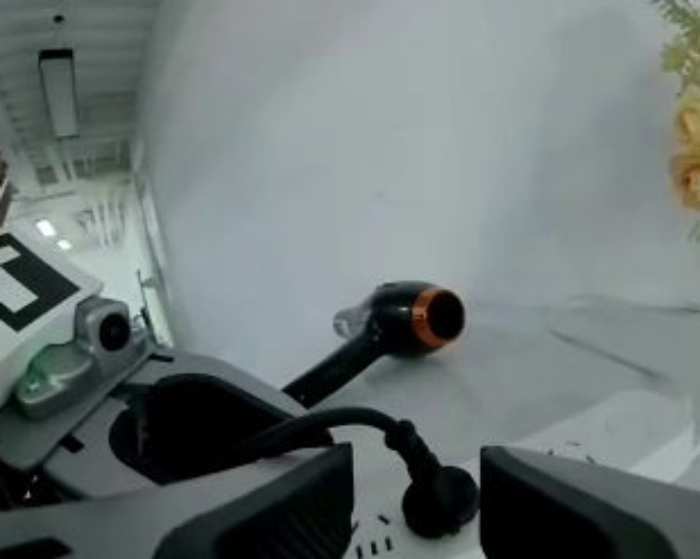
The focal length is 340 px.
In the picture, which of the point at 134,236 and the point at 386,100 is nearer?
the point at 386,100

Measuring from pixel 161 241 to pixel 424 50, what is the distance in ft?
9.312

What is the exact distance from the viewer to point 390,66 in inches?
21.27

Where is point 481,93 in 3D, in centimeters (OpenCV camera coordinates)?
(17.9, -26.6, 42.5)

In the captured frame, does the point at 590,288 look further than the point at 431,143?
No

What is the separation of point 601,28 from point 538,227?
266 mm

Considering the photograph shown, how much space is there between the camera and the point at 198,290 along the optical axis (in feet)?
6.842

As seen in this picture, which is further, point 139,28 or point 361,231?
point 139,28

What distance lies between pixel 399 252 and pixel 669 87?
1.612ft

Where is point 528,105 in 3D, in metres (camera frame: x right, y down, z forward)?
(0.226, -0.231, 0.377)

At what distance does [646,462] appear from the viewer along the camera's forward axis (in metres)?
0.116

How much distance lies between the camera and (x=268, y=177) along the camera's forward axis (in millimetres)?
987

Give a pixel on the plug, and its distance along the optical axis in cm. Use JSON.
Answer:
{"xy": [442, 499], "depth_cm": 12.1}

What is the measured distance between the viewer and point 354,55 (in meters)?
0.601

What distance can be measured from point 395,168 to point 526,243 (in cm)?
27.5

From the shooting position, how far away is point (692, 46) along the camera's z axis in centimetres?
16.1

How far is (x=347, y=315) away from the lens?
1.637 ft

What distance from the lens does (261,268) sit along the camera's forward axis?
3.870 ft
